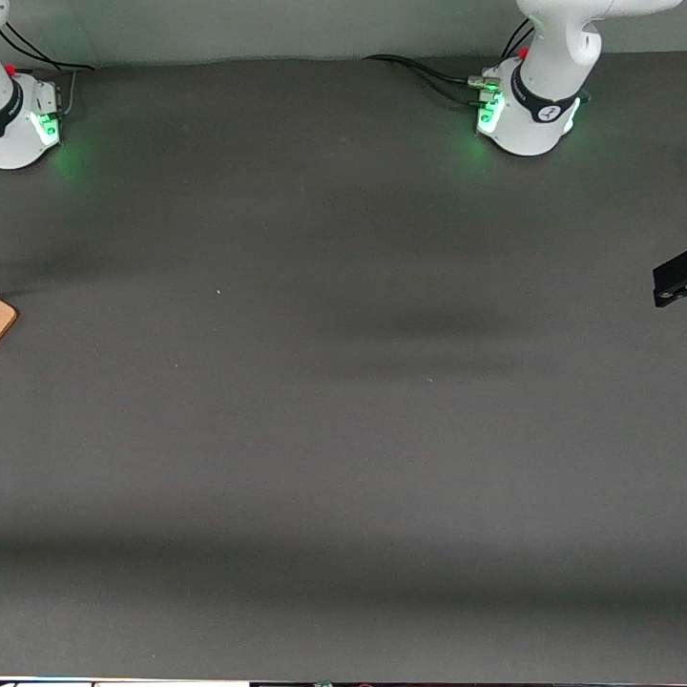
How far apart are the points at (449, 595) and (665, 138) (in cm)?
97.9
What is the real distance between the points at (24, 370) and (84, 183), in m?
0.40
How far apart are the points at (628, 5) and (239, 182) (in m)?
0.68
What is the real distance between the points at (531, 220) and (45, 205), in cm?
94.1
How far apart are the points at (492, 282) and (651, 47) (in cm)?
66.7
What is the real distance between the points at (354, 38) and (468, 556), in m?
1.04
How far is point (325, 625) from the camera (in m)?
0.95
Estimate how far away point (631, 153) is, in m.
1.22
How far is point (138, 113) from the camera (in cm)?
130.0
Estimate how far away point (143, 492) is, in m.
1.03
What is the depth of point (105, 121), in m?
1.30
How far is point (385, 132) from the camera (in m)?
1.26
